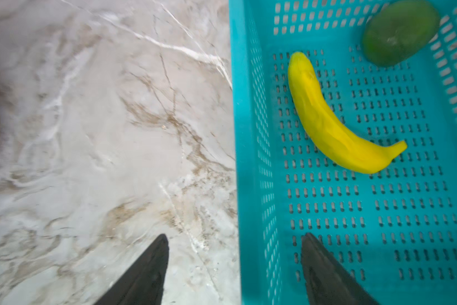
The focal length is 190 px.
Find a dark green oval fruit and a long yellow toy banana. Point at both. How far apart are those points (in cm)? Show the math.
Dark green oval fruit: pixel (399, 33), depth ≈ 18.7 cm
Long yellow toy banana: pixel (327, 125), depth ≈ 18.9 cm
Gap across the image ≈ 11.3 cm
Depth gap = 18.9 − 18.7 = 0.2 cm
Total distance = √(gap across the image² + depth gap²) = √(11.3² + 0.2²) = 11.3 cm
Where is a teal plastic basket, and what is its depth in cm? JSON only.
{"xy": [238, 117], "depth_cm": 12.7}
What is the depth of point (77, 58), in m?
0.29
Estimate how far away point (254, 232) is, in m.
0.11
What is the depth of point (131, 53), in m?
0.28
